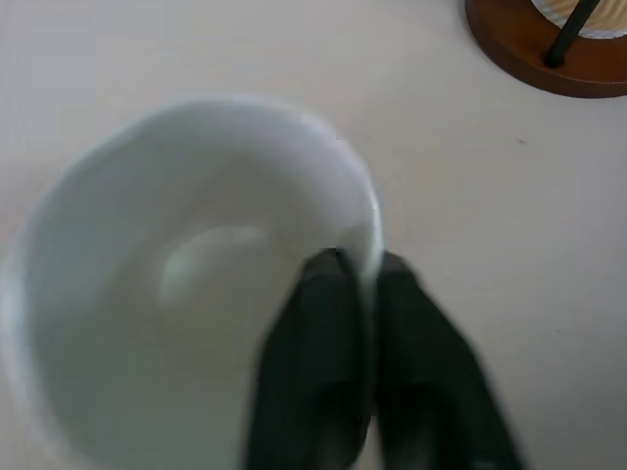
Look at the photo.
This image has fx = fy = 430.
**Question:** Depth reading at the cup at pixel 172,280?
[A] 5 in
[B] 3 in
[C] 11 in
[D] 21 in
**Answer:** [A]

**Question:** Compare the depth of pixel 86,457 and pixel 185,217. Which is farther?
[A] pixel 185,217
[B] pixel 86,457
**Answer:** [A]

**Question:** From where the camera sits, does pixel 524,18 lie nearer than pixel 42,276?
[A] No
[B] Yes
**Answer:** [A]

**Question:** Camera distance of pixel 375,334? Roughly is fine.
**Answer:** 3 in

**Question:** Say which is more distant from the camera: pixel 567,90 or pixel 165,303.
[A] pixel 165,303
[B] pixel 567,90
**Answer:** [B]

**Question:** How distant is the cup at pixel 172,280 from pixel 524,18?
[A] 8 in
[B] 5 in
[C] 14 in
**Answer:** [A]

